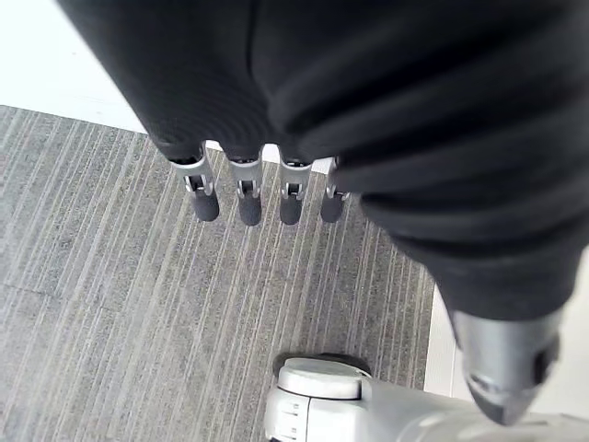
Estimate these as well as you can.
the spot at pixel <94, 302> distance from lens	55 centimetres
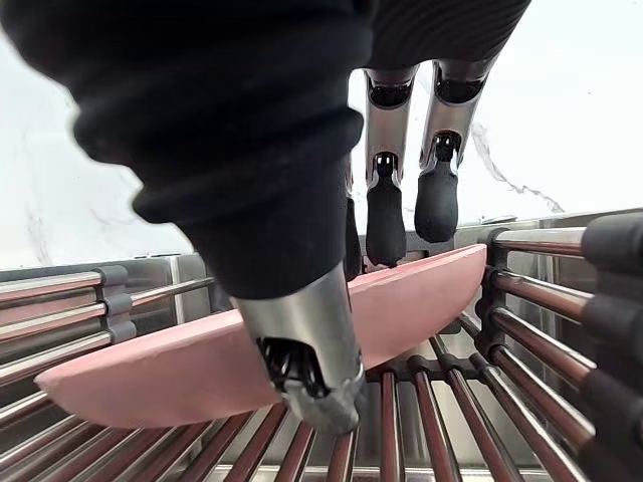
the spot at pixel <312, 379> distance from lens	7 centimetres
